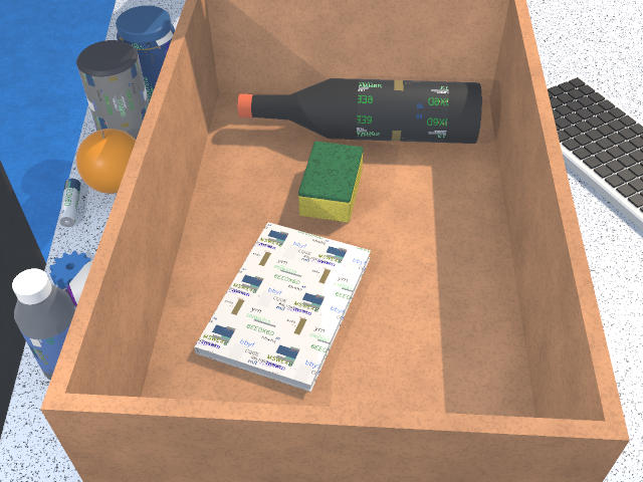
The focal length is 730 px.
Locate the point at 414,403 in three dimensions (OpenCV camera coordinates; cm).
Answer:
(8.8, 15.4, 69.5)

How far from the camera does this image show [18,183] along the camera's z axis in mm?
2156

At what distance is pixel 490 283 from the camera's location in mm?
791

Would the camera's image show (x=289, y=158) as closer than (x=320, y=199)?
No

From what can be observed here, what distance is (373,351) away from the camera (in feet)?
2.408

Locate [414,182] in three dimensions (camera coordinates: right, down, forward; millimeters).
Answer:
(114, -72, 898)

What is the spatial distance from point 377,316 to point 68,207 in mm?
381

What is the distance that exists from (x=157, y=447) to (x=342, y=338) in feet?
0.835

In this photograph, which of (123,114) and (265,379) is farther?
(123,114)

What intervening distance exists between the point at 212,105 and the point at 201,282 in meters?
0.293

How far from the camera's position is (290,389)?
70.6 centimetres

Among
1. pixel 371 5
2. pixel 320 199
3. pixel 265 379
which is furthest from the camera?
pixel 371 5

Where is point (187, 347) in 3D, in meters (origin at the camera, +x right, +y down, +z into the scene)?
(-0.135, 0.108, 0.739)

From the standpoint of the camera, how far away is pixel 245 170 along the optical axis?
3.001 feet

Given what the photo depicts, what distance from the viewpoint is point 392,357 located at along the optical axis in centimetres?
72.9

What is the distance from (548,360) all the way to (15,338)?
4.330 ft

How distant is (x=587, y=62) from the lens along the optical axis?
1.067 m

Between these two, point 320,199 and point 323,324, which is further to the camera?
point 320,199

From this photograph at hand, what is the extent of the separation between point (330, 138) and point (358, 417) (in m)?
0.498

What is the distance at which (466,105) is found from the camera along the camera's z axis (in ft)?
2.915

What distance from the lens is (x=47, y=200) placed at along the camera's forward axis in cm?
210.8

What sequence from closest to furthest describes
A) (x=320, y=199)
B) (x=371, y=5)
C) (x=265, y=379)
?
(x=265, y=379), (x=320, y=199), (x=371, y=5)

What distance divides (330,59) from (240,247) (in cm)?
30.3
